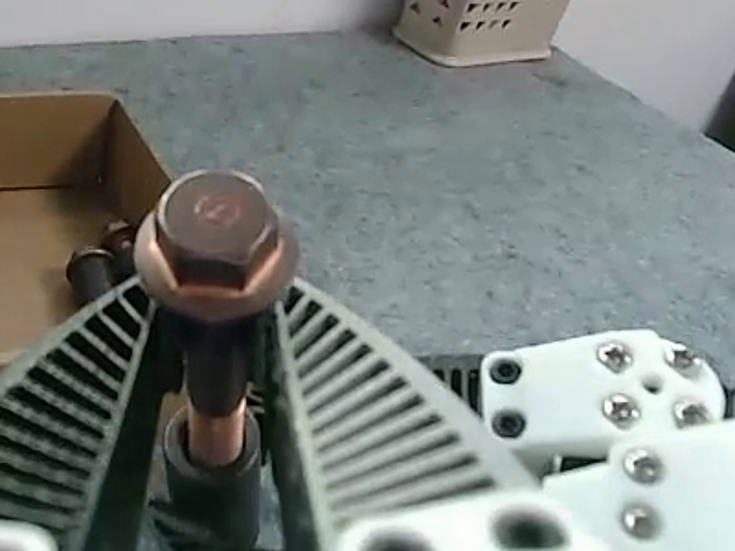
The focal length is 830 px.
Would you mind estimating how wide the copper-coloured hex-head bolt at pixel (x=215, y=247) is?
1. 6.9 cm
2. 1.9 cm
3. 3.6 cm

2

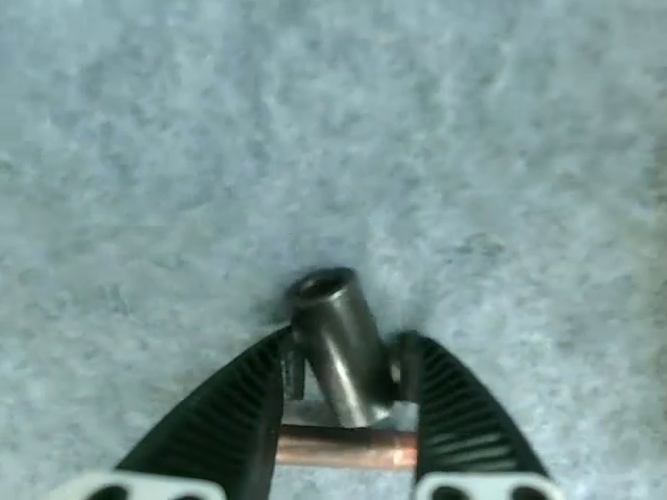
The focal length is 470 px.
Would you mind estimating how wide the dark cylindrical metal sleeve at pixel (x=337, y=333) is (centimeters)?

1.7 cm

